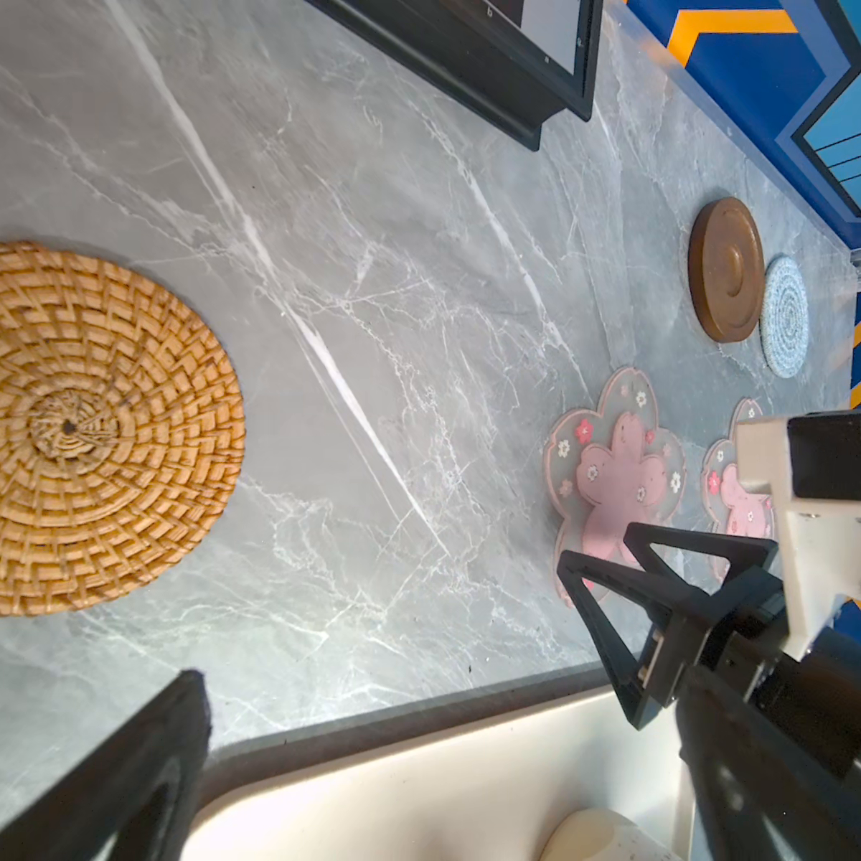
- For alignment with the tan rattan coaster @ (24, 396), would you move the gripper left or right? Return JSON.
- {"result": "left"}
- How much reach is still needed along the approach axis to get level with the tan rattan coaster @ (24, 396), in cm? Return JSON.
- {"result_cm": 7.6}
